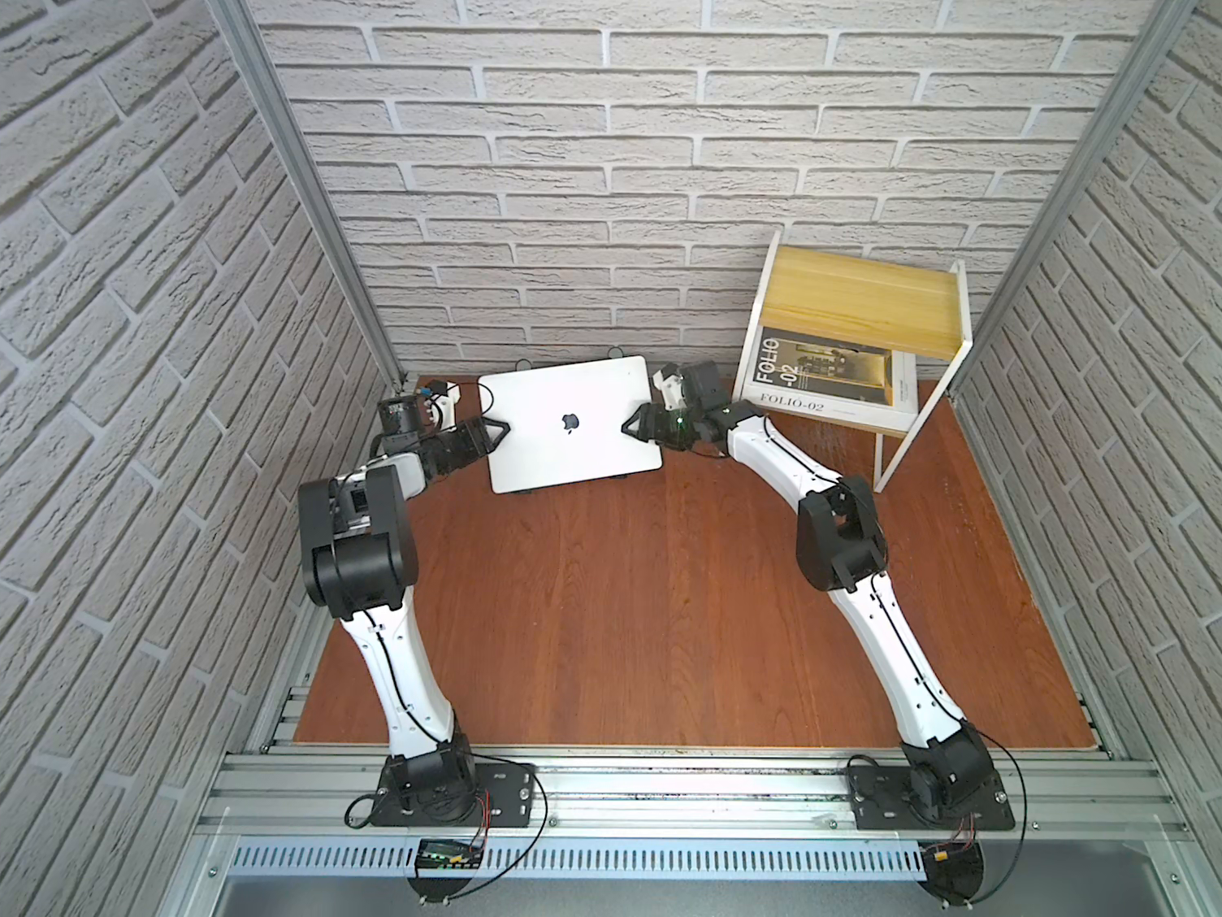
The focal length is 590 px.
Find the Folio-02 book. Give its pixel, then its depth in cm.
(790, 371), 96.6 cm
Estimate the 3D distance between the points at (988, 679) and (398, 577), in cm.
82.2
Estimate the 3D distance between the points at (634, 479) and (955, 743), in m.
0.61
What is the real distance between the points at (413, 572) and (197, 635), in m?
0.35
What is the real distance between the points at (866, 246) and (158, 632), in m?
1.15
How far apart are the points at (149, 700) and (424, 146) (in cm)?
80.2
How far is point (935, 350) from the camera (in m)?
0.81
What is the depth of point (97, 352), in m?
0.58
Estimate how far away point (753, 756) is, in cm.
80.6
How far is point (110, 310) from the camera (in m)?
0.59
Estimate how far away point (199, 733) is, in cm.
73.3
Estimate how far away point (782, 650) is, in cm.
88.3
